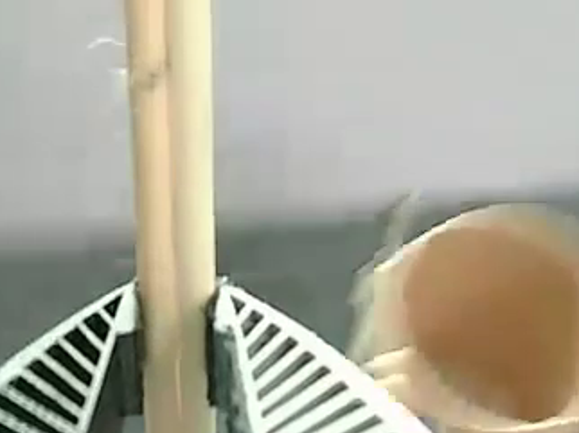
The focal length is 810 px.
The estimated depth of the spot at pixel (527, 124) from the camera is 48 cm.
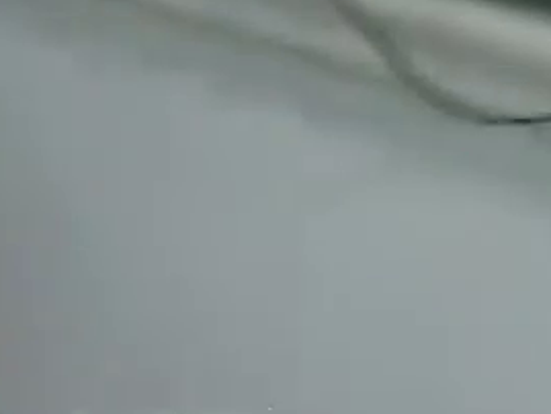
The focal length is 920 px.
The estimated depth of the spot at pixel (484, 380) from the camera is 37 cm.
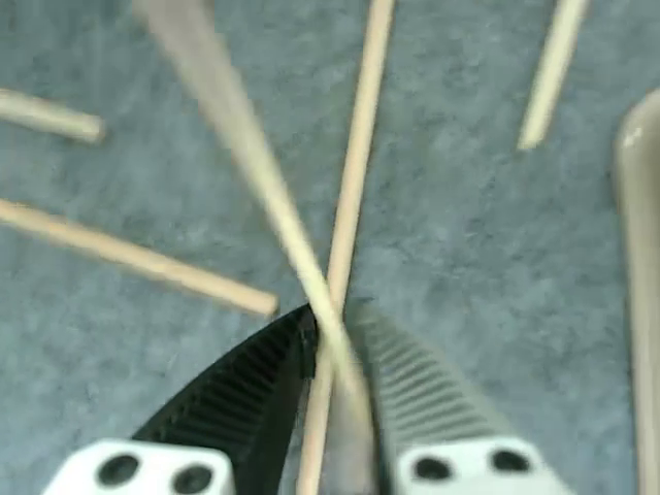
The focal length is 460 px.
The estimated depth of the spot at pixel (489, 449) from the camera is 8 cm.
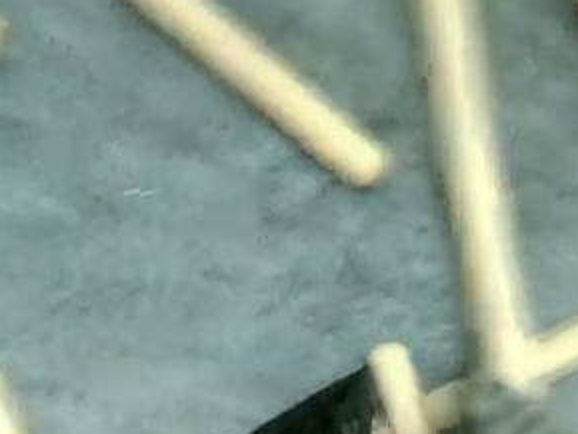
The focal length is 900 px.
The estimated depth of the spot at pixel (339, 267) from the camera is 11 cm.
